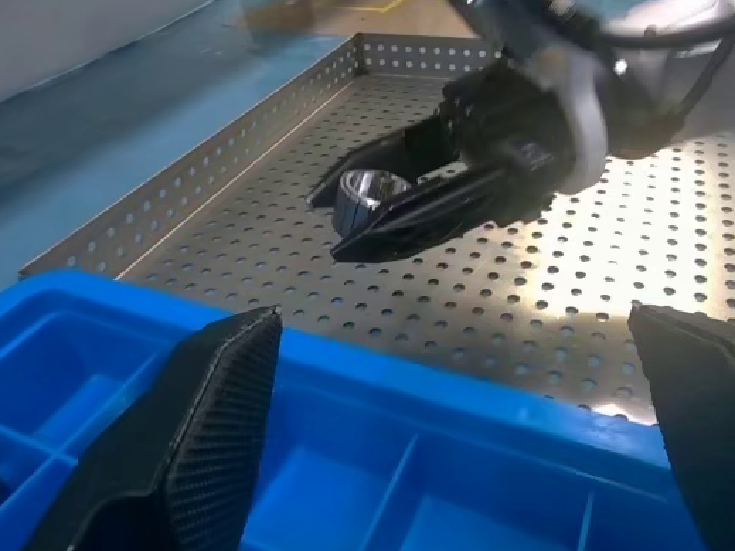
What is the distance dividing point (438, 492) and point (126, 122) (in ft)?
1.640

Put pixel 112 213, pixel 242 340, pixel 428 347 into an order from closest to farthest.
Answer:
pixel 242 340
pixel 428 347
pixel 112 213

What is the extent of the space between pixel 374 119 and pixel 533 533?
0.398 m

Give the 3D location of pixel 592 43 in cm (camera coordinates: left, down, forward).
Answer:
(-8.5, -8.8, 20.5)

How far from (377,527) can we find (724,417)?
5.05 inches

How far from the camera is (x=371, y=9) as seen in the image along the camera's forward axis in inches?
31.30

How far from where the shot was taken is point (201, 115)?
55.5cm

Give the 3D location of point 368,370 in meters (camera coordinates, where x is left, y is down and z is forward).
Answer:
(0.000, 0.034, 0.199)

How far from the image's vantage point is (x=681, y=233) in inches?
12.85

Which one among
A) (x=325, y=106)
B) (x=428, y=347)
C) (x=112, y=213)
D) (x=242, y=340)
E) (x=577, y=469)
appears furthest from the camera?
(x=325, y=106)

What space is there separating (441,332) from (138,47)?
68.1 centimetres

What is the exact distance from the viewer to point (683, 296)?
0.286 m

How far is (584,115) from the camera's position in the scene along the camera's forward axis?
0.706 ft

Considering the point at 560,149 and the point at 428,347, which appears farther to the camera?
the point at 428,347

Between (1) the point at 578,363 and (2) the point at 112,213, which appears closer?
(1) the point at 578,363

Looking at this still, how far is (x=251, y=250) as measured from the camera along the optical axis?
37.3 cm

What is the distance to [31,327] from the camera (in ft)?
0.821

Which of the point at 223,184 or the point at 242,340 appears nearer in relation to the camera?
the point at 242,340

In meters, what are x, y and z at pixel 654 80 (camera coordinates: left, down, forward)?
(-0.118, -0.081, 0.222)

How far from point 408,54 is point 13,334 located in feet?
1.527

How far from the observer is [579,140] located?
8.62 inches

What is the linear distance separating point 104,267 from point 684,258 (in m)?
0.353

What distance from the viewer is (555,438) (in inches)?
6.60
